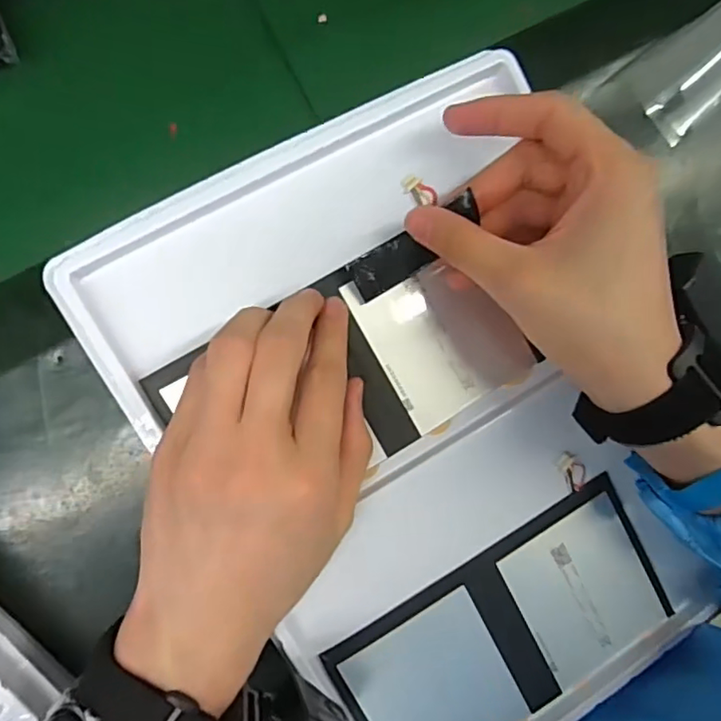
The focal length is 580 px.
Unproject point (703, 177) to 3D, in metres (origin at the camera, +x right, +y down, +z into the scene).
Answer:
(0.219, -0.116, 0.362)

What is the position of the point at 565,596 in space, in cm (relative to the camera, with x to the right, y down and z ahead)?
(10.9, 12.6, 29.7)

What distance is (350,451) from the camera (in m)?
0.252

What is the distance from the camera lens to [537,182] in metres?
0.262

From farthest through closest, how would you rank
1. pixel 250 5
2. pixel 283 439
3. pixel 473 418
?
pixel 250 5
pixel 473 418
pixel 283 439

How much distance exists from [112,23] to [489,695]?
40.7 cm

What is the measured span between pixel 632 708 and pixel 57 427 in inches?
12.90

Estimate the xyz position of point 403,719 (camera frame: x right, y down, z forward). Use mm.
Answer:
(23, 184, 287)

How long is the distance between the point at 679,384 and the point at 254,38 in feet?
0.938

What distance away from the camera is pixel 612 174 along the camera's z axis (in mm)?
224

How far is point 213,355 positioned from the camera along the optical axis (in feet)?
0.731

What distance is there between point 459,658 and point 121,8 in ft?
1.272

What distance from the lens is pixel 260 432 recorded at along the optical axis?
21.6 cm

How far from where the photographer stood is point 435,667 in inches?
11.59

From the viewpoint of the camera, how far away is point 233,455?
0.705 ft

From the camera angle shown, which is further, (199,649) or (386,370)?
(386,370)

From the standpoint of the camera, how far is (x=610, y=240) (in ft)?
0.736

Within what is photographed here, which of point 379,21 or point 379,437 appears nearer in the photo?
point 379,437

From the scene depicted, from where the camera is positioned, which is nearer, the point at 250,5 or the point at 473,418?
the point at 473,418

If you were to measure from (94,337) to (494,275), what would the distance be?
175 mm

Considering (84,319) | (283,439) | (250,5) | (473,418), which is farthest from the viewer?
(250,5)

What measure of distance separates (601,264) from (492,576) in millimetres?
166

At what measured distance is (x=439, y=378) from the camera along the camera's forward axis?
0.285m
